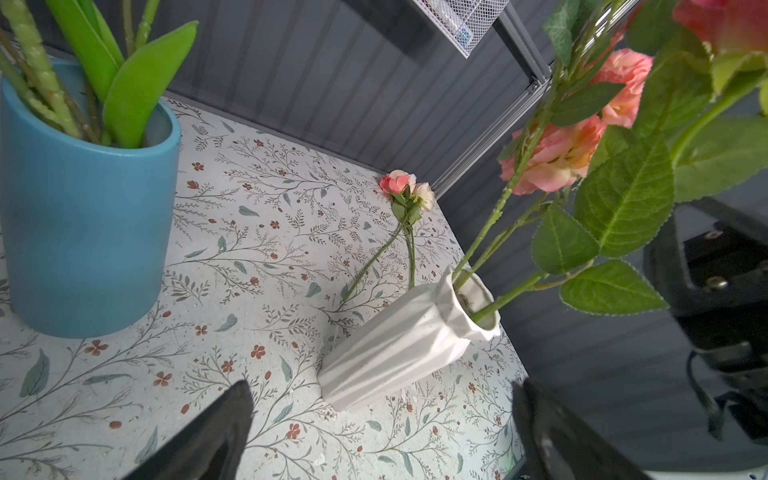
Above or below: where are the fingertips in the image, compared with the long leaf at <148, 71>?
The fingertips appear below the long leaf at <148, 71> in the image.
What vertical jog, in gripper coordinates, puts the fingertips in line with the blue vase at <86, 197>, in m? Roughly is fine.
In the end effector's frame, the vertical correction needed to align with the blue vase at <86, 197> is 0.04 m up.
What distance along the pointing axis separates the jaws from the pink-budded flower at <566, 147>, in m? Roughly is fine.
Estimated 0.14 m.
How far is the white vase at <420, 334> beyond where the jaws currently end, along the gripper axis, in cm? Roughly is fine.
Around 13 cm forward.
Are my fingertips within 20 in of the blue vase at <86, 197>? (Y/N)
Y
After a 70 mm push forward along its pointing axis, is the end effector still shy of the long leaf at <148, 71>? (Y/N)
Y
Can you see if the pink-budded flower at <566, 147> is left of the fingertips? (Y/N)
N
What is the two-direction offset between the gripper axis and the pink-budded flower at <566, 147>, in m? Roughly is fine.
You'd move 0.13 m right and 0.06 m up.
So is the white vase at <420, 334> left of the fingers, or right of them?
Right, as far as I can tell.
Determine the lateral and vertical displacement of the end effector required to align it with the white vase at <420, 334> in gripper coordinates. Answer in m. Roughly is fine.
The gripper should go 0.04 m right and 0.10 m down.
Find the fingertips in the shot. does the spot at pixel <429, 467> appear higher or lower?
In the shot, the spot at pixel <429, 467> appears lower than the fingertips.
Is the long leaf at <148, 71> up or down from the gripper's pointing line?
In the end effector's frame, pointing straight at the long leaf at <148, 71> requires the gripper to move up.
